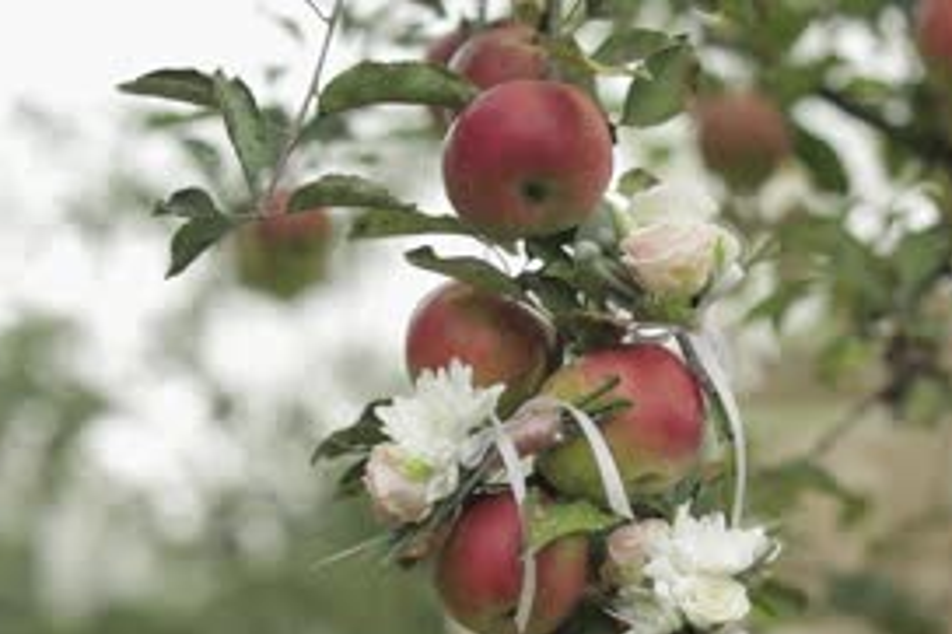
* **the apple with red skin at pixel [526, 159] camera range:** 4.2 feet.
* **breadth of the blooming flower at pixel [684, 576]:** 0.2 feet.
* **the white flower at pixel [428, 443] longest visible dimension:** 0.2 feet.
